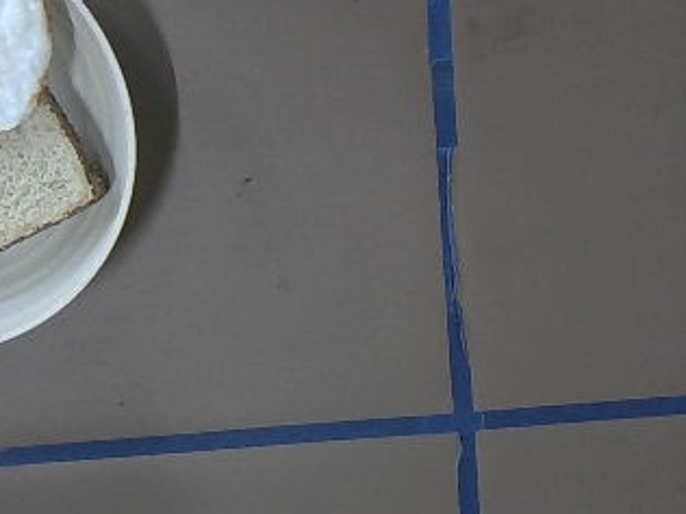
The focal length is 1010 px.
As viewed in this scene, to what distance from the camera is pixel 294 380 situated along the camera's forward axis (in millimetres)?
494

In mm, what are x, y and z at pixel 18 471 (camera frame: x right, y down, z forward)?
(-159, 105, 517)

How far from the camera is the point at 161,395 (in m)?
0.50

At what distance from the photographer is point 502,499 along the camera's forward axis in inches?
19.98

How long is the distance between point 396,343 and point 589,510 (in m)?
0.13

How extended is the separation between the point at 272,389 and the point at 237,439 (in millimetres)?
32

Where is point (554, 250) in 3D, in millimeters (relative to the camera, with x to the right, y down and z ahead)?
(99, -3, 468)

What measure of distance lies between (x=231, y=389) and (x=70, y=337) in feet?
0.26

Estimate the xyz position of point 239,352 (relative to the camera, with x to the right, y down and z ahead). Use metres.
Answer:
(-0.049, 0.045, 0.492)

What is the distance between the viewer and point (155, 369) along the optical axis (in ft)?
1.63

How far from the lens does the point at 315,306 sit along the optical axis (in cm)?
48.3

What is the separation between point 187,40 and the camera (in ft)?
1.48

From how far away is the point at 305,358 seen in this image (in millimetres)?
491

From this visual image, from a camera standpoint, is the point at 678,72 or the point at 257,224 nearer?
the point at 678,72

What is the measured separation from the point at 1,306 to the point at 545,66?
0.27 metres

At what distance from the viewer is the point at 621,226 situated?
463 mm

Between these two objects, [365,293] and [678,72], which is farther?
[365,293]

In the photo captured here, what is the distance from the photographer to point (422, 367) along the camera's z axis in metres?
0.49

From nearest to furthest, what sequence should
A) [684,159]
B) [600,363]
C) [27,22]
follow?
[27,22] → [684,159] → [600,363]

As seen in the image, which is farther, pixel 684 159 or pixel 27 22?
pixel 684 159

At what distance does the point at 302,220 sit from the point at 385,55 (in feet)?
0.28

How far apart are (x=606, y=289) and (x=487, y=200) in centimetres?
7.2

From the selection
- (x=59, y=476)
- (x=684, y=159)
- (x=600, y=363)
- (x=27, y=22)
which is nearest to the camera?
(x=27, y=22)
